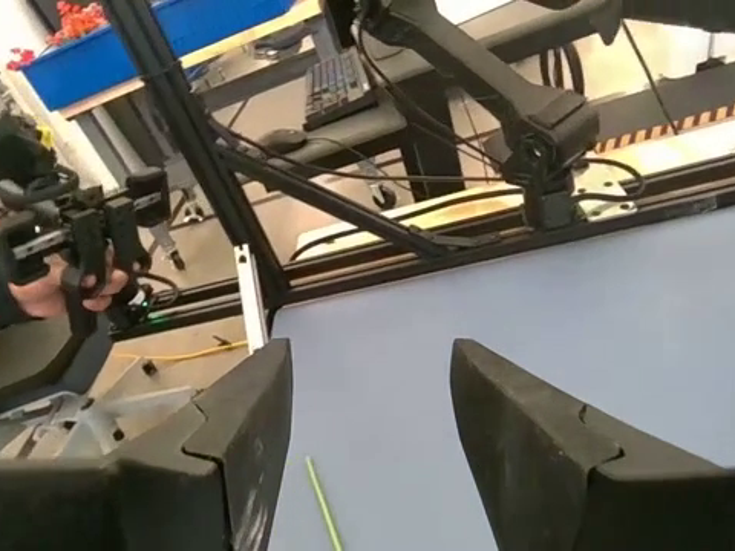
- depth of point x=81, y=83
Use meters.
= 1.937
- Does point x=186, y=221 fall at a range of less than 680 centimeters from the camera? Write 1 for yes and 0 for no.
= 1
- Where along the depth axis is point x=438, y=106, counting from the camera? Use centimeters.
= 90.7
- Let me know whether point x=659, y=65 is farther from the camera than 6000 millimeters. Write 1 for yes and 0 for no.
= 0
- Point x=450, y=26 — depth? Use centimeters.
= 57.9
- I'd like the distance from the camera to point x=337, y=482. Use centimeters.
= 43.3
